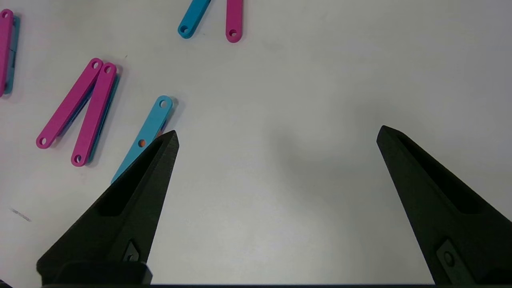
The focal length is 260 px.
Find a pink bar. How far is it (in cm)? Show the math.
Position in the image: (100, 96)
Edges: (77, 166), (111, 63)
Size in pixels = sqrt((111 - 77)^2 + (166 - 63)^2) = 108 px
True size: about 12.9 cm
Depth = focal length * true size / size in pixels = 260 * 12.9 / 108 = 31.1 cm
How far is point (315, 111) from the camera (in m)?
0.272
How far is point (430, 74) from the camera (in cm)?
25.8
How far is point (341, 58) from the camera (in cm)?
27.7
